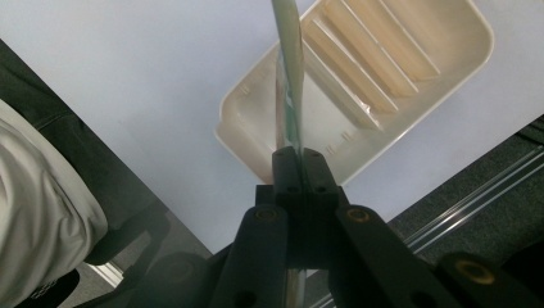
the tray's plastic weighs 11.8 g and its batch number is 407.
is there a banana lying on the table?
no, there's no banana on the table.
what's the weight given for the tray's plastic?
11.8 g
what is distance of the surface at (x=450, y=241) to the camera
(Unit: inches)
About 44.4 inches.
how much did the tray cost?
can't tell from the photo
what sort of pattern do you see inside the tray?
parallel raised ridges or slots
Estimate the distance from the camera to the surface at (x=468, y=211). (Unit: inches)
About 43.1 inches.
